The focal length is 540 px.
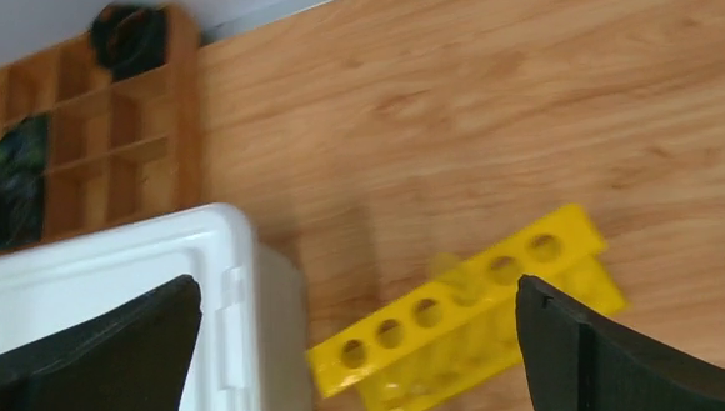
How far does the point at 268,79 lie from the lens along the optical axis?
24.06 inches

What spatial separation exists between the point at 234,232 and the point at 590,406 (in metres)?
0.32

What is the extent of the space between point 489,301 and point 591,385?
28.6 centimetres

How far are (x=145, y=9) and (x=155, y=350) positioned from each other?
0.59 metres

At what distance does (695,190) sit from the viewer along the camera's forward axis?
42.8 cm

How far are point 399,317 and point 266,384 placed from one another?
0.341ft

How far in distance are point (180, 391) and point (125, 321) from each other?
36 millimetres

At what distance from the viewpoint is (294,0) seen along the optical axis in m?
0.63

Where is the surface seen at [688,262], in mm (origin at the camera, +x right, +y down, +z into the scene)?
(259, 46, 416)

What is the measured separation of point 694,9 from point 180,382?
1.721 ft

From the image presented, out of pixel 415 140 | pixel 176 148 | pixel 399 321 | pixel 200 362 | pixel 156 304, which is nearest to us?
pixel 156 304

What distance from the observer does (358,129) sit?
0.55 m

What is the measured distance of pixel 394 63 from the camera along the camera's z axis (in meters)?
0.56

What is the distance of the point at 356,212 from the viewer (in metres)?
0.53

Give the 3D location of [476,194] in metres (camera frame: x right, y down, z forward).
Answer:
(0.105, -0.010, 0.491)

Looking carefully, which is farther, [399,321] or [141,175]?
[141,175]

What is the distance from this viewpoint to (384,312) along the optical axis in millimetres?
398

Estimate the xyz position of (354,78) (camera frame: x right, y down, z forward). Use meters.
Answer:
(-0.008, -0.134, 0.572)

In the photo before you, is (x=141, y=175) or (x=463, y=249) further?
(x=141, y=175)

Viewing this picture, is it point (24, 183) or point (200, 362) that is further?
point (24, 183)

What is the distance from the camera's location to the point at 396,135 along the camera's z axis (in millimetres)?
536

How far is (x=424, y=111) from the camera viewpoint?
1.747 feet

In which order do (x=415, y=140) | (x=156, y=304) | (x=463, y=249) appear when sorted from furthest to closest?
(x=415, y=140)
(x=463, y=249)
(x=156, y=304)
